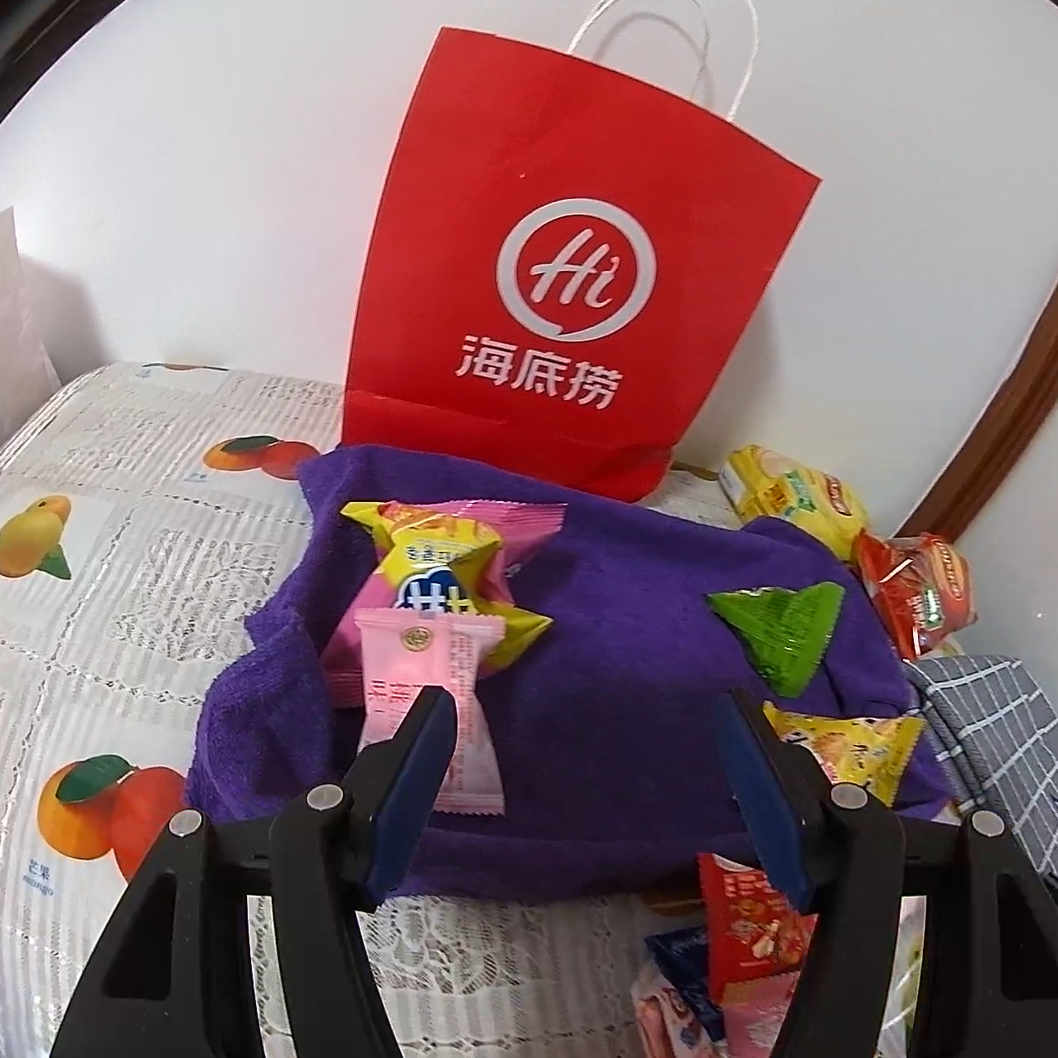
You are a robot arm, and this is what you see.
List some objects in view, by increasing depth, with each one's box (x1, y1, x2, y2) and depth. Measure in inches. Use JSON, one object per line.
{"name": "red snack packet", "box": [698, 853, 815, 1002], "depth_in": 5.2}
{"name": "dark blue snack packet", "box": [645, 925, 724, 1041], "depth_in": 5.5}
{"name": "pink snack packet", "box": [354, 609, 505, 815], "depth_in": 6.4}
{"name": "yellow snack packet", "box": [342, 502, 552, 673], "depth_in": 6.9}
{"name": "yellow snack packet", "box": [764, 702, 925, 806], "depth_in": 7.7}
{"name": "purple towel", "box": [187, 446, 914, 901], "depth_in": 8.1}
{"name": "pink snack packet", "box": [321, 499, 566, 706], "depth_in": 8.7}
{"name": "red paper bag", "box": [343, 28, 819, 500], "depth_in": 9.1}
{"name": "green snack packet", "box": [706, 582, 845, 698], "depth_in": 10.4}
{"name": "red snack packet", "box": [853, 532, 976, 660], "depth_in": 14.7}
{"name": "yellow snack packet", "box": [720, 445, 869, 562], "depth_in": 16.7}

